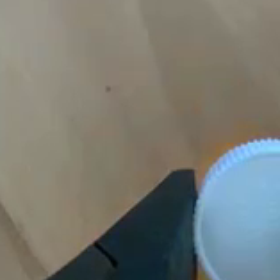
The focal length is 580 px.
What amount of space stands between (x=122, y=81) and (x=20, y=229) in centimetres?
5.0

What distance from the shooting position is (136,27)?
16.4 cm

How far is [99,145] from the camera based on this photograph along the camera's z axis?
0.17 meters

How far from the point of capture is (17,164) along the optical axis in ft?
0.55

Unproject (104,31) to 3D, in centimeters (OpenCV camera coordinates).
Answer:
(-1.0, -3.1, 16.5)

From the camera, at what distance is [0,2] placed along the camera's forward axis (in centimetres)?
16.7

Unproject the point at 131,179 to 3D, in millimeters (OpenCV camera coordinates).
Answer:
(-2, 11, 166)

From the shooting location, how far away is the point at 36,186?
0.17 meters

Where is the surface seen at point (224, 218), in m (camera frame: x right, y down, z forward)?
(0.013, 0.012, 0.091)

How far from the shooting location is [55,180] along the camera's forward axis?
0.17 m

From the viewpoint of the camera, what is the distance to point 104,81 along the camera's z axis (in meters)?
0.17

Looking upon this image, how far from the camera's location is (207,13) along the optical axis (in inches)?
6.35

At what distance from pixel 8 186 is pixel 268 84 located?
0.258ft

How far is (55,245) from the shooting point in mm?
168
